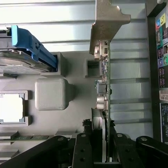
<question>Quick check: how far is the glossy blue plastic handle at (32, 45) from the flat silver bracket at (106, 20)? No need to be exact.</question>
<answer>About 7 centimeters.</answer>
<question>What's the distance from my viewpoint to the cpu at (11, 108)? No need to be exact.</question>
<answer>About 25 centimeters.</answer>
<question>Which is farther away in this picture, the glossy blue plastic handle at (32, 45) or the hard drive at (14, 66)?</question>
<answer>The hard drive.</answer>
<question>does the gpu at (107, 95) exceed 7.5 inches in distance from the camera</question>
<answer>No.</answer>
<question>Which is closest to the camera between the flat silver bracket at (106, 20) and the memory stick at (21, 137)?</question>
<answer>The flat silver bracket.</answer>
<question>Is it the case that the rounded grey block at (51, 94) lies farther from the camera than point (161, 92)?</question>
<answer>No.</answer>
